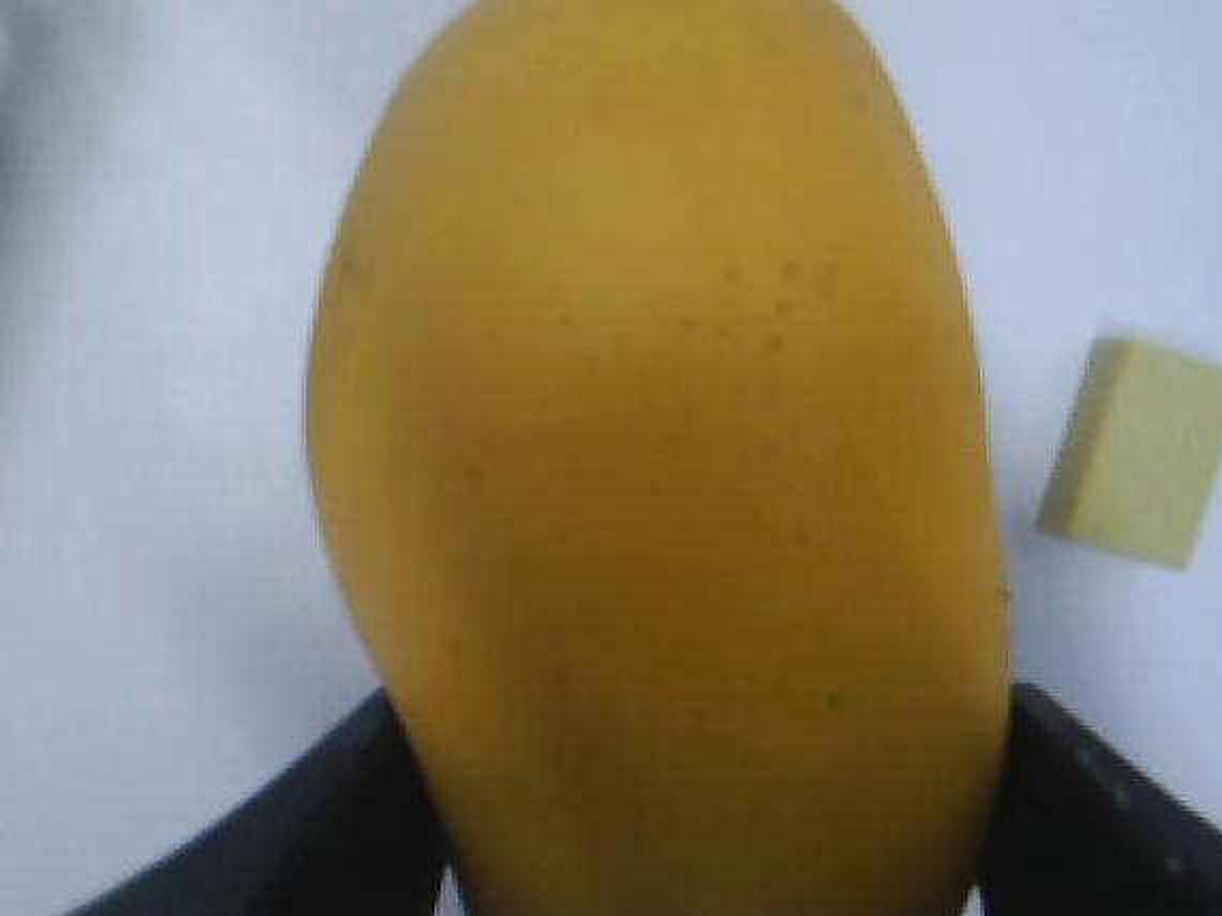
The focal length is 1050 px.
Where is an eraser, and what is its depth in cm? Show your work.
Position in the image: (1146, 450)
Opposite edges: (1111, 552), (1175, 350)
Apparent size = sqrt((1175 - 1111)**2 + (552 - 350)**2) = 212 px
True size ~ 3.3 cm
Depth = focal length * true size / apparent size = 1050 * 3.3 / 212 = 16.3 cm
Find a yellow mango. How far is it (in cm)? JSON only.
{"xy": [653, 493], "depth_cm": 7.5}
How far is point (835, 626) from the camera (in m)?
0.080
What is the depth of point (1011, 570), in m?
0.175
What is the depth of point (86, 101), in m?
0.148
